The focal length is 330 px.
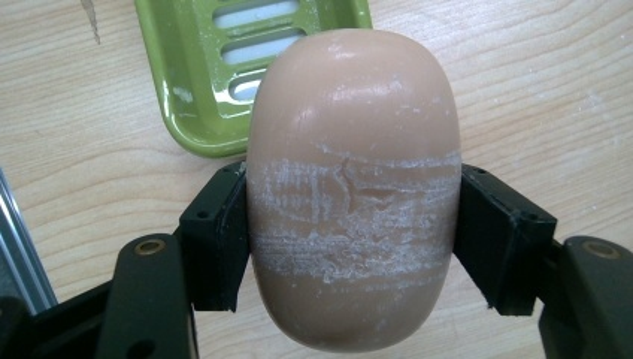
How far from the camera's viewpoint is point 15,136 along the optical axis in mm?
169

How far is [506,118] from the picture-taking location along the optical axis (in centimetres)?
17.3

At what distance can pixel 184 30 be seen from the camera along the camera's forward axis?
0.503 feet

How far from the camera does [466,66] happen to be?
0.558 feet

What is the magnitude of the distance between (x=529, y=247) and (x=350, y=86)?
5.0 centimetres

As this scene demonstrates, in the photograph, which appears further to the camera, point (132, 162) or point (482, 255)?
point (132, 162)

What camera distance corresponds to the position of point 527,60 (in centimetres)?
17.0

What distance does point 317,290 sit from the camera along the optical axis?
0.07m

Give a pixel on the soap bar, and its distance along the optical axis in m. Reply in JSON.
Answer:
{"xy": [353, 186], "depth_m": 0.069}

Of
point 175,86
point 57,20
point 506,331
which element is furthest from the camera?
point 506,331

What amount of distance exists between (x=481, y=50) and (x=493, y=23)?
0.049ft

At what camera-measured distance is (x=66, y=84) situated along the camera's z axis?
0.17m

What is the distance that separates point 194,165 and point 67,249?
0.275ft

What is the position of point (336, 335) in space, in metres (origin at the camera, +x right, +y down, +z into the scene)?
(0.005, 0.037, 0.077)

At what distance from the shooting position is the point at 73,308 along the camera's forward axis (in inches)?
2.37

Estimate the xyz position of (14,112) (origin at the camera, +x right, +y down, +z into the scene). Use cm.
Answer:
(-15.7, -3.5, 16.7)

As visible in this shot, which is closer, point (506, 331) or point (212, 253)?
point (212, 253)

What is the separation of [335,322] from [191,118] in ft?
0.36
